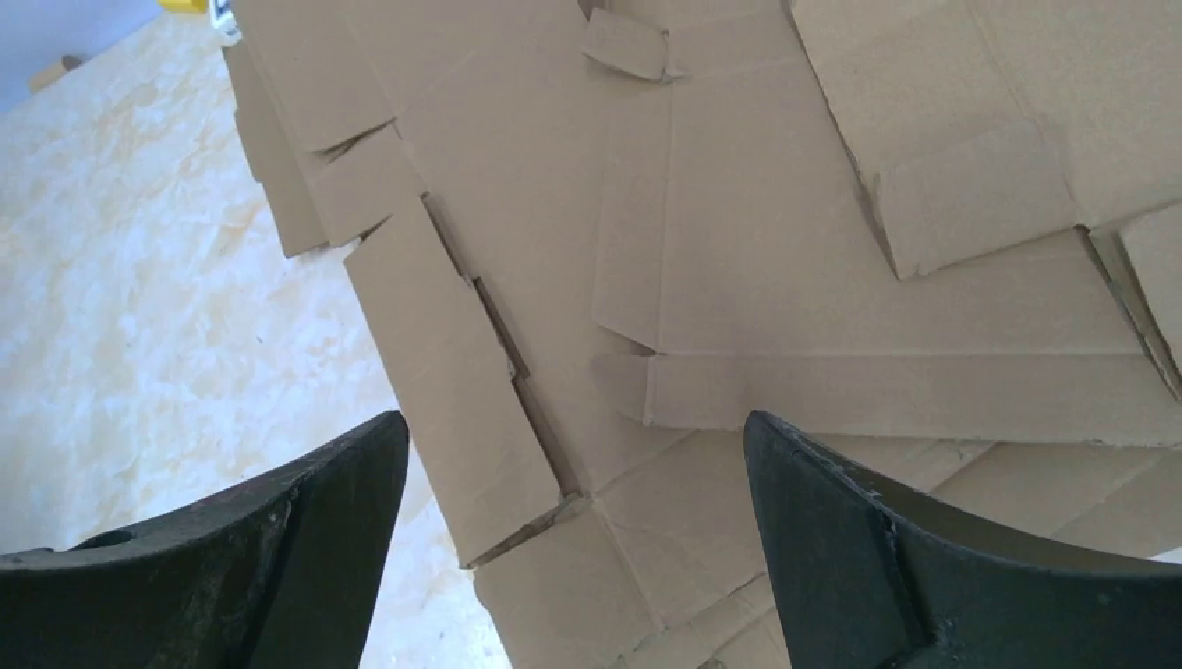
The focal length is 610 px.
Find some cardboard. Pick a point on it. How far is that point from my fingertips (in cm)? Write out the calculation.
Where the fingertips would meet: pixel (575, 422), depth ≈ 14.9 cm
Cardboard: pixel (975, 198), depth ≈ 20.9 cm
Forward = object depth - fingertip depth = 20.9 - 14.9 = 6.0 cm
Right of the fingertips ≈ 13.8 cm
Down from the fingertips ≈ -7.0 cm
Distance = √(forward² + right² + down²) = √(6.0² + 13.8² + (-7.0)²) = 16.6 cm
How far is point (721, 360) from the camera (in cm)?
23.5
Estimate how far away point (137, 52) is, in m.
0.52
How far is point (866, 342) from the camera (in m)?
0.22
